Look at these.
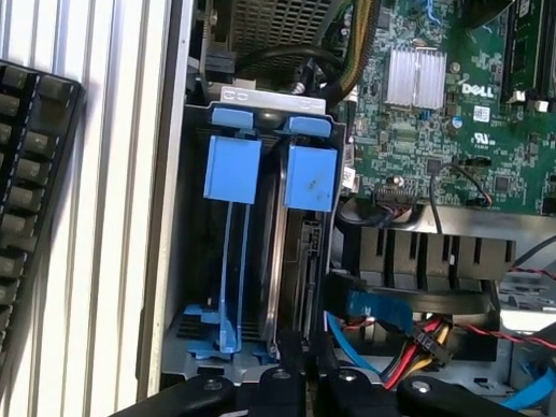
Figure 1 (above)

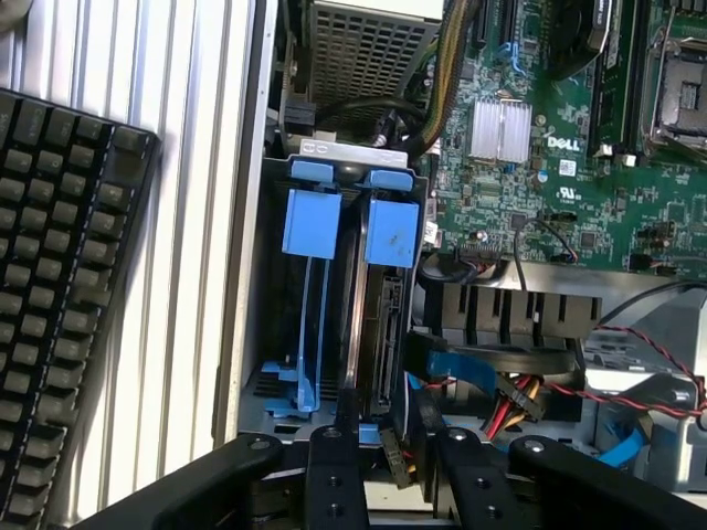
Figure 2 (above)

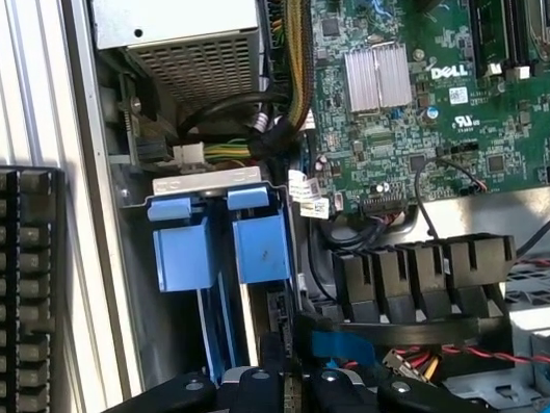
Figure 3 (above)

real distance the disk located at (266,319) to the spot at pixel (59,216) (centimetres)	21.2
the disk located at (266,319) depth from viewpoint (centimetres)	17.9
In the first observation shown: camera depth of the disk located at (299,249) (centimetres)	18.7
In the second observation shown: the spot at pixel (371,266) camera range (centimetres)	18.6
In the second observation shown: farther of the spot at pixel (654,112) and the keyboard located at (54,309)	spot at pixel (654,112)
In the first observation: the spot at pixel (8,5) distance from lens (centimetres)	31.6
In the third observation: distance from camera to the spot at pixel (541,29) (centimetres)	31.0
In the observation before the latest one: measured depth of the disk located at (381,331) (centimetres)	18.9
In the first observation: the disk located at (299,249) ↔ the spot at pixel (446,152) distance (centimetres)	20.0
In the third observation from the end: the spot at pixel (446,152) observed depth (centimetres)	33.3
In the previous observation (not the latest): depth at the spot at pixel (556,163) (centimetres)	33.2
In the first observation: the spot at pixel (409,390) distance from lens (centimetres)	9.8
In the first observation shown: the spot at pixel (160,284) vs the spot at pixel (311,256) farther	spot at pixel (311,256)
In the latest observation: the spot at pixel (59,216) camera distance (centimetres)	30.7
